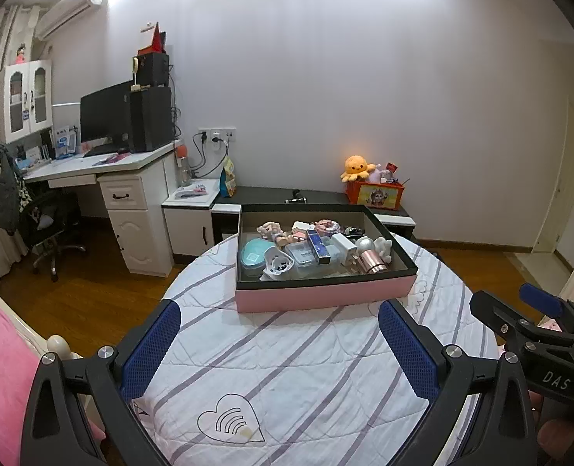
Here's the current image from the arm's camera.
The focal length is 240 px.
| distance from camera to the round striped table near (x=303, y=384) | 23.4 cm |
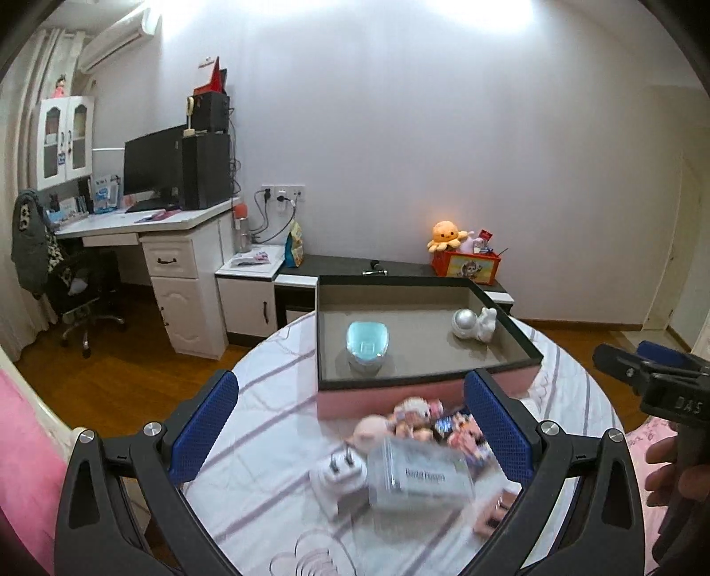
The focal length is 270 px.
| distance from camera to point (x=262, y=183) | 136.1 cm |
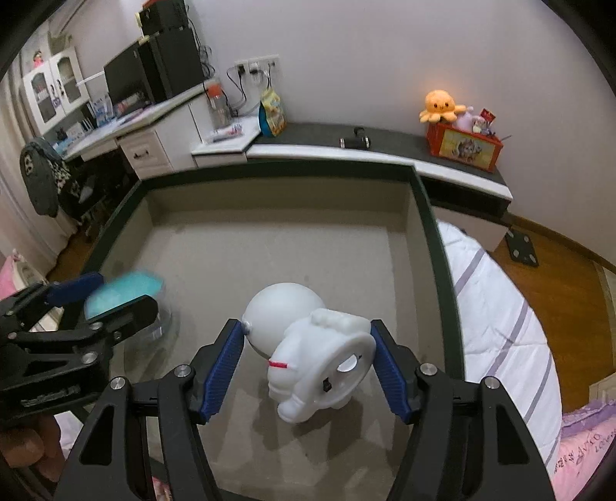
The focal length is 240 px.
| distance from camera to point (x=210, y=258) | 20.1 cm |
